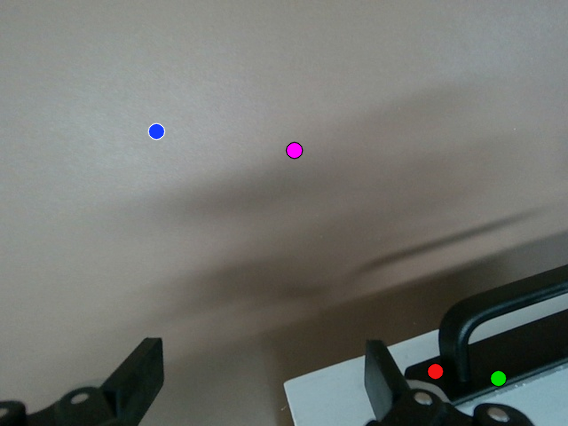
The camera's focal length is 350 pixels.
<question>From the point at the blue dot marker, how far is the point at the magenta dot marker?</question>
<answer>about 4.0 in</answer>
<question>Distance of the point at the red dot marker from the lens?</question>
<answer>about 6.4 in</answer>
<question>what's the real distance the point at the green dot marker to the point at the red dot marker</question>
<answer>about 1.1 in</answer>
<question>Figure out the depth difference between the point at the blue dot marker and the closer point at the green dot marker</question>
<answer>about 3.5 in</answer>
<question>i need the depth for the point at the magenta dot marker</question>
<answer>about 10.6 in</answer>
